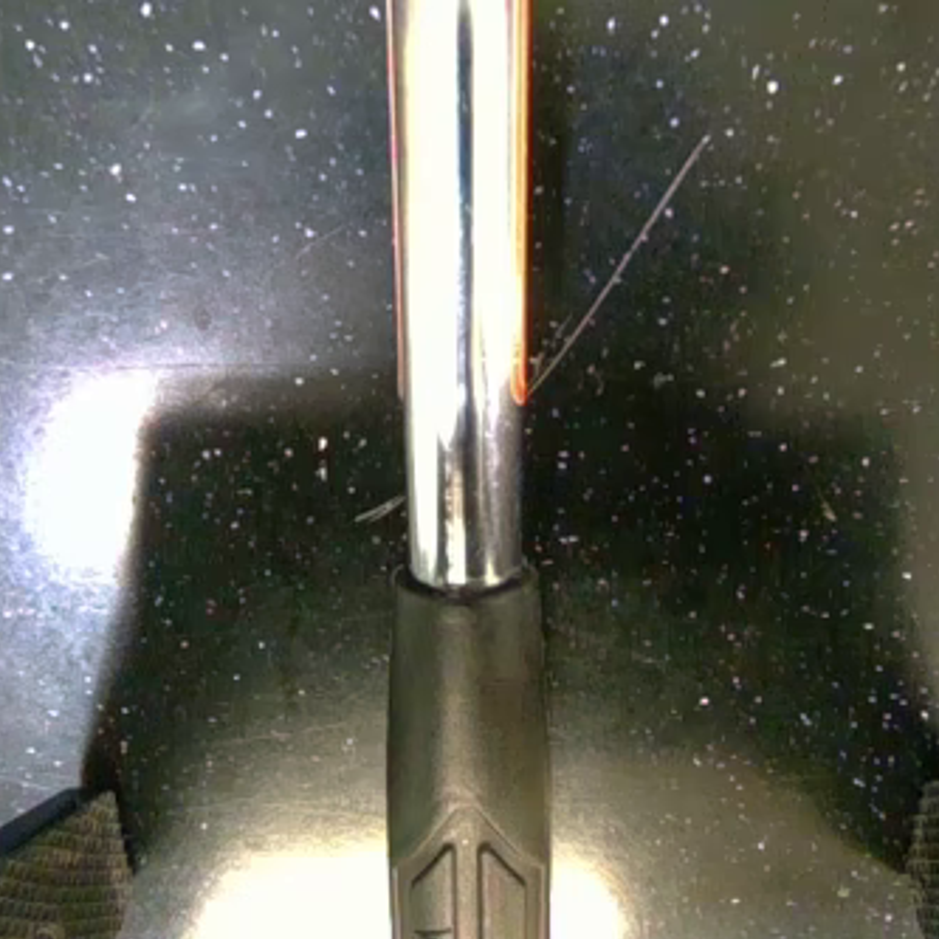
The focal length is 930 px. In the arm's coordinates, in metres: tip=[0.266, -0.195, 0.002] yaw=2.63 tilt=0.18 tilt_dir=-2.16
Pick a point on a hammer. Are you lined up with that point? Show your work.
Hammer: at (458, 339)
Spot straight below the gripper: (519, 800)
Gap right in the picture ≈ -0.006 m
Gap up in the picture ≈ 0.050 m
Picture right, in the arm's axes = (cos(yaw), sin(yaw)) = (cos(2.63), sin(2.63)) = (-0.872, 0.490)
Picture up, in the arm's axes = (-sin(yaw), cos(yaw)) = (-0.490, -0.872)
Move = gap right × picture right + gap up × picture up = -0.006 × (-0.872, 0.490) + 0.050 × (-0.490, -0.872) = (-0.019, -0.047) m
Goal = tip + move = (0.266, -0.195) + (-0.019, -0.047) = (0.247, -0.242) m
Distance to move = √((-0.019)² + (-0.047)²) = 0.051 m
Lined up (within 0.02 m)? 0.051 ≥ 0.02, so no
